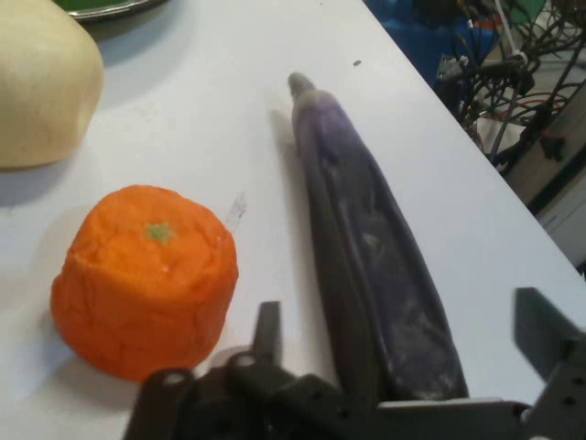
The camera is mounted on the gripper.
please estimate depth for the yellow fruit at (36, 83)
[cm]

20.2 cm

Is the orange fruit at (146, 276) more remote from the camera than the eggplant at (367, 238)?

No

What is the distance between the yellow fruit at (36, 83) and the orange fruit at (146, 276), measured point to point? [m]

0.088 m

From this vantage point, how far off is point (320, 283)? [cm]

25.0 cm

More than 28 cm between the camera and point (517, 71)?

Yes

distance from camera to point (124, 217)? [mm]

181 mm

